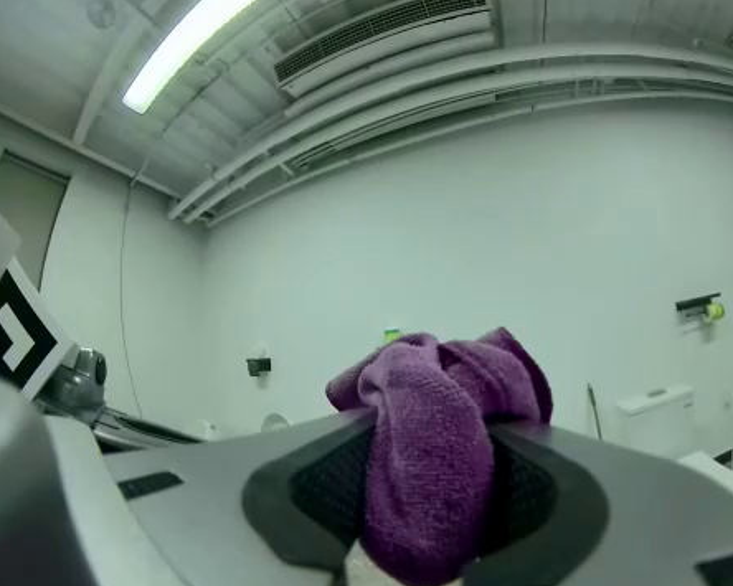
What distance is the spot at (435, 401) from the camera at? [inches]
3.1

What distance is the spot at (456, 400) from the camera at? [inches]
3.1

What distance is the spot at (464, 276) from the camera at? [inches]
53.9

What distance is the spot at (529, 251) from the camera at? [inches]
47.6

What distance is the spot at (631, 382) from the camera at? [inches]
32.4

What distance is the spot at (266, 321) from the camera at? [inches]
81.1

